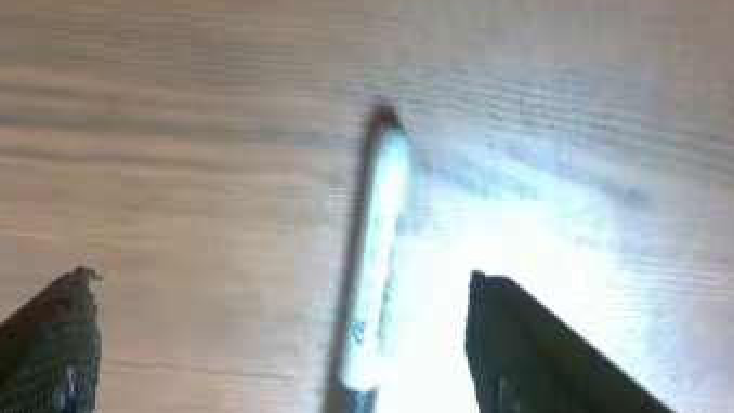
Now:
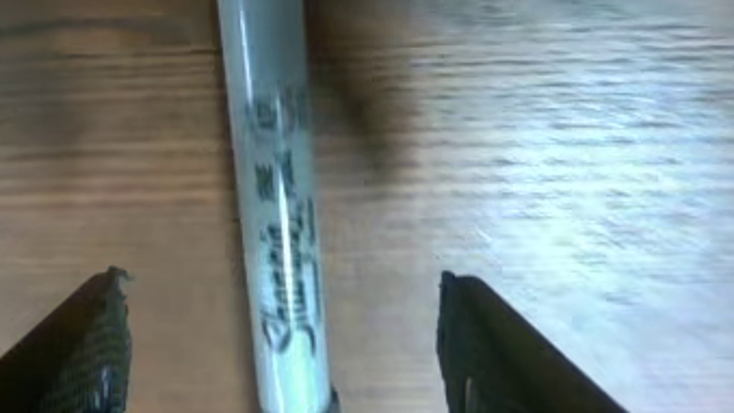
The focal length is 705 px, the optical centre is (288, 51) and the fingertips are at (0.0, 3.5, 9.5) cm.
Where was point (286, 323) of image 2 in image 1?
[366, 328]
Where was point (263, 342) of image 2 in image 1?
[351, 337]
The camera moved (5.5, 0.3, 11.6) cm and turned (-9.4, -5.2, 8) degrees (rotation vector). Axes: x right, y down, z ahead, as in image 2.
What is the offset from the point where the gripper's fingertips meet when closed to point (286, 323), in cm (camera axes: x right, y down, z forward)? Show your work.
Match in image 1: (366, 328)
Lens distortion: small
Without the rotation = (366, 328) rotated by (9.4, 5.2, -8) degrees = (455, 188)
Disparity in x = 455 - 286 = 169 px
Pixels from centre = 455 - 288 = 167 px
Depth = (focal length * move right - pixels from centre * move ahead) / disparity = (705 * 5.5 - 167 * 11.6) / 169 = (3877.5 - 1937.2) / 169 = 1940.3 / 169 = 11.5 cm
Right of the camera = (x - centre x) * depth / focal length = (286 - 288) * 11.5 / 705 = 0.0 cm
Down from the camera = (y - centre y) * depth / focal length = (323 - 51) * 11.5 / 705 = 4.4 cm
From the fingertips = (right, down, depth) - fingertips = (0.0, 4.4, 11.5) - (0.0, 3.5, 9.5) = (0.0, 0.9, 2.0) cm
Is that point where the fingertips would close? maybe
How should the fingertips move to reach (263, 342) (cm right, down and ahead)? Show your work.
Match in image 1: (351, 337)
Lens distortion: small
Without the rotation = (351, 337) rotated by (9.4, 5.2, -8) degrees = (442, 198)
Disparity in x = 442 - 263 = 179 px
Pixels from centre = 442 - 288 = 154 px
Depth = (focal length * move right - pixels from centre * move ahead) / disparity = (705 * 5.5 - 154 * 11.6) / 179 = (3877.5 - 1786.4) / 179 = 2091.1 / 179 = 11.7 cm
Right of the camera = (x - centre x) * depth / focal length = (263 - 288) * 11.7 / 705 = -0.4 cm
Down from the camera = (y - centre y) * depth / focal length = (342 - 51) * 11.7 / 705 = 4.8 cm
From the fingertips = (right, down, depth) - fingertips = (-0.4, 4.8, 11.7) - (0.0, 3.5, 9.5) = (-0.4, 1.3, 2.2) cm
Is that point where the fingertips would close? no
